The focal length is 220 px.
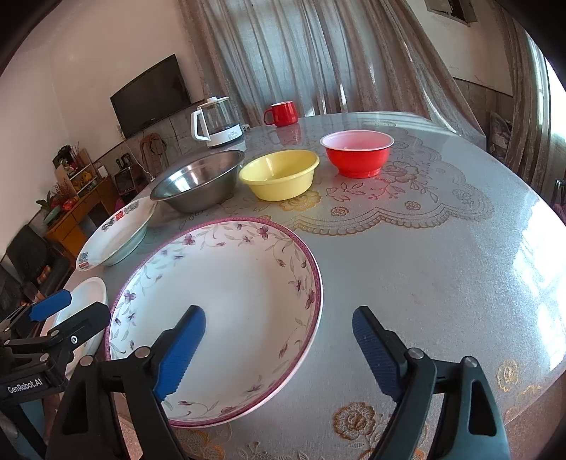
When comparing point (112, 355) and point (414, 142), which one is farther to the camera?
point (414, 142)

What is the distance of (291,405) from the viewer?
11.2cm

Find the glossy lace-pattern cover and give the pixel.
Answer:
[442, 269]

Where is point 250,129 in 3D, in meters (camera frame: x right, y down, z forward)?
(-0.111, -0.475, 0.783)

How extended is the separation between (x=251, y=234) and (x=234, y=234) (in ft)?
0.070

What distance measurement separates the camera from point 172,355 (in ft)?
0.229

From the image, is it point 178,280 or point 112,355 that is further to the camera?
point 178,280

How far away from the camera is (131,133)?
1.807m

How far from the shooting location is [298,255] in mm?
181

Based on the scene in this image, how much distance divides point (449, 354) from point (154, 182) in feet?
2.483

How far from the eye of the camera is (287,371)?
4.14 inches

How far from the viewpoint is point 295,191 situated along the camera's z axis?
0.915 feet

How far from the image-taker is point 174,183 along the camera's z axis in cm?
36.7

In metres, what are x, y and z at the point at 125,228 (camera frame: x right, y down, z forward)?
(-0.305, -0.038, 0.355)

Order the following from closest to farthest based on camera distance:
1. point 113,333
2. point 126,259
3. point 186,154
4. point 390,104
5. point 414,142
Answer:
point 113,333 → point 126,259 → point 414,142 → point 186,154 → point 390,104

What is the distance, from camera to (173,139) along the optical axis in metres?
1.927

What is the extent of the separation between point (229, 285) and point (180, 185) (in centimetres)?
26.9

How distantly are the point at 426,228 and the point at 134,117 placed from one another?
8.774ft
